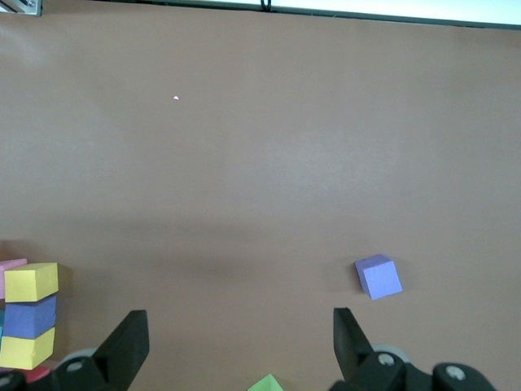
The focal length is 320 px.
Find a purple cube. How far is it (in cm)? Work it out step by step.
Location: (378, 276)
Endpoints: (372, 256), (384, 295)
Span in the image = sqrt((384 - 372)^2 + (295 - 256)^2) = 41 px
True span ≈ 7.4 cm
Distance = focal length * true span / span in the image = 320 * 7.4 / 41 = 57.8 cm
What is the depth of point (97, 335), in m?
0.650
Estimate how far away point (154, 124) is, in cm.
63.4
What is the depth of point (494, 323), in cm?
62.6
